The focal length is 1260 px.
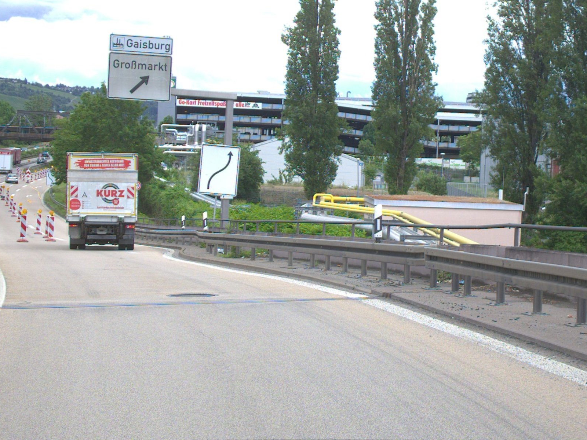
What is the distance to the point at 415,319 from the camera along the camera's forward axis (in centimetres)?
1540

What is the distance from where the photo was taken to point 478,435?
315 inches

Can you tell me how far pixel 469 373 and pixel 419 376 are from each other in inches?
19.2

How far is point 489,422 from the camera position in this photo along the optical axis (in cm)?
843

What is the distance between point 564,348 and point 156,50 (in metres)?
44.4

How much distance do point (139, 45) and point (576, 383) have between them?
152 ft

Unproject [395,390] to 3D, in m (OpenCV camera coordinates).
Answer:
(0.80, 1.33, 9.87)

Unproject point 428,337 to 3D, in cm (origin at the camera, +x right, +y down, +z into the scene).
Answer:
(146, 126, 1355)

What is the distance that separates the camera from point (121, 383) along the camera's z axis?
1037 cm

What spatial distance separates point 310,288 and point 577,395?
11.7 metres

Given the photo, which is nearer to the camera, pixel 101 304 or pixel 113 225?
pixel 101 304

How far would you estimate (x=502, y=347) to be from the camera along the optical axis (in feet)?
41.4

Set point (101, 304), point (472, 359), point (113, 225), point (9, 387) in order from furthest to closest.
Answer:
point (113, 225) → point (101, 304) → point (472, 359) → point (9, 387)

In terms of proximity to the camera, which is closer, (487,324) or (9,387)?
(9,387)

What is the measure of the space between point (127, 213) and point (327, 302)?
28.2 m

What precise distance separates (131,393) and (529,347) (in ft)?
14.6

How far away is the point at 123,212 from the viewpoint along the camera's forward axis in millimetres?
45149

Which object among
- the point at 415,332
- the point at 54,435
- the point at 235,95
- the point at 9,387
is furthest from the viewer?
the point at 235,95

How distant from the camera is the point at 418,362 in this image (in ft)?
37.6

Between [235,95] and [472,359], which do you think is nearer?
[472,359]

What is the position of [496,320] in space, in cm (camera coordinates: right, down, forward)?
(236, 116, 1459)

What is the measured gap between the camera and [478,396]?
31.2 ft

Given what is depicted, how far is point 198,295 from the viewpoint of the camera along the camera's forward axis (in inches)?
780
